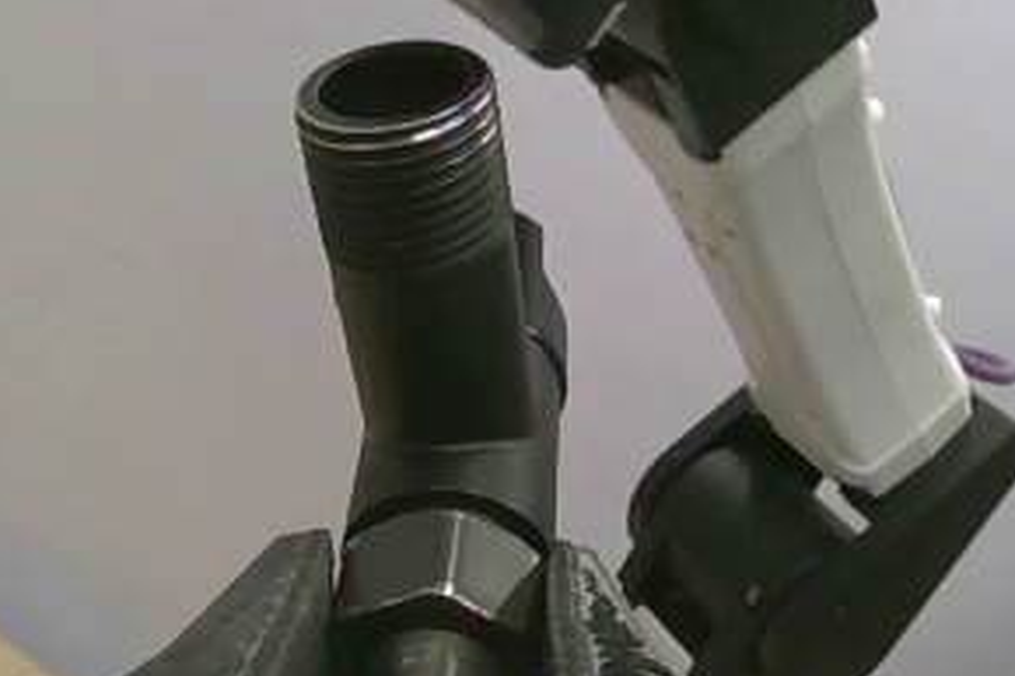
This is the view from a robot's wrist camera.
Prompt: From this vantage point, how far off is the small black threaded fitting @ <397, 117>, in mm?
Response: The small black threaded fitting @ <397, 117> sits about 144 mm away.

Prompt: How far should the jaws open to grab the small black threaded fitting @ <397, 117>, in mm?
Response: The small black threaded fitting @ <397, 117>: about 21 mm.

